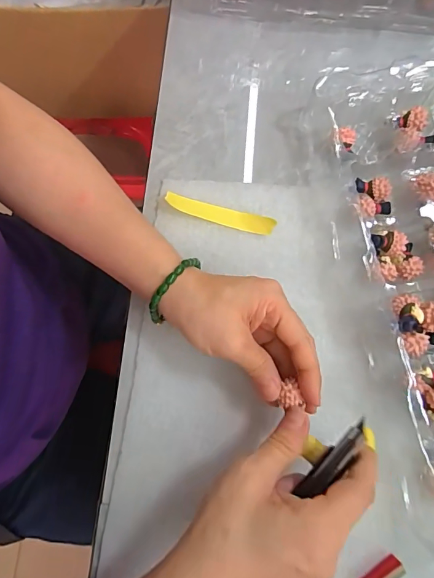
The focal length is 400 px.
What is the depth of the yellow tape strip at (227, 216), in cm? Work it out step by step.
Edges: (164, 200), (273, 229)
True size ≈ 9.4 cm
Size in the image = √((273 − 164)² + (229 − 200)²) = 113 px
Distance = focal length × true size ÷ size in the image = 400 × 9.4 ÷ 113 = 33.3 cm
